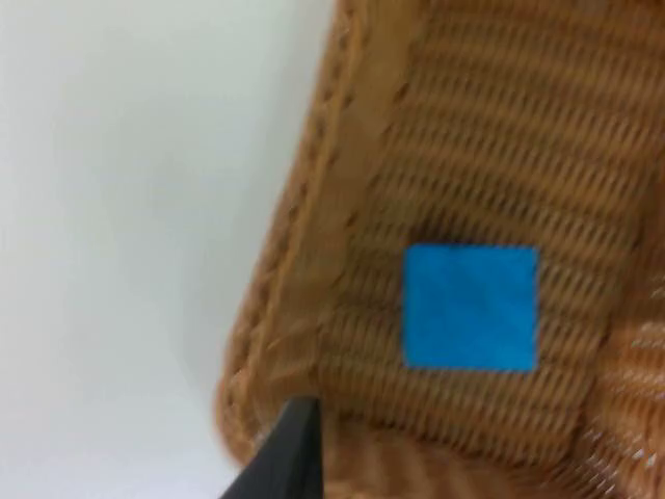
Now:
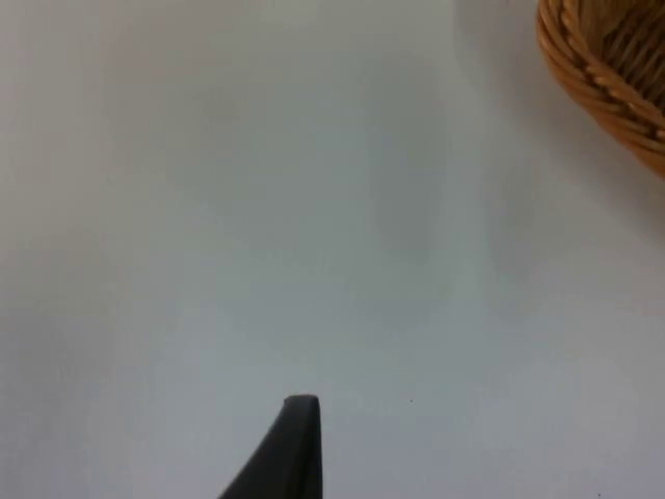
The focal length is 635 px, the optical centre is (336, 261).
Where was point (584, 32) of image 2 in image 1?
[261, 422]
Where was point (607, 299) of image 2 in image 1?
out of view
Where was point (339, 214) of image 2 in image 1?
out of view
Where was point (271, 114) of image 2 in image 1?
out of view
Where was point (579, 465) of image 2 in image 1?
out of view
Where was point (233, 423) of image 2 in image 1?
out of view
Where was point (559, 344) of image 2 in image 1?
out of view
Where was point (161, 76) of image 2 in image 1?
out of view
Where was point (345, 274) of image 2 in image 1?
out of view
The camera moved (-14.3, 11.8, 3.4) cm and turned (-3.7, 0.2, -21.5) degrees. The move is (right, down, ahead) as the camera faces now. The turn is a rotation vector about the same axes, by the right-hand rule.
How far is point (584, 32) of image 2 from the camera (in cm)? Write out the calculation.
Same point in image 1: (261, 422)
Lens distortion: small
Corrected for the turn = (261, 422) rotated by (3.7, -0.2, 21.5) degrees = (214, 342)
Shift in x = 214 - 584 = -370 px
Pixels from centre = 214 - 336 = -122 px
Depth = (focal length · move right - pixels from centre · move ahead) / shift = (635 · (-14.3) - (-122) · 3.4) / (-370) = (-9080.5 - (-414.8)) / (-370) = -8665.7 / (-370) = 23.4 cm
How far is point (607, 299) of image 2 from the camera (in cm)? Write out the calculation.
Same point in image 1: out of view, so can't triangulate
Depth by eye ≈ 28.9 cm
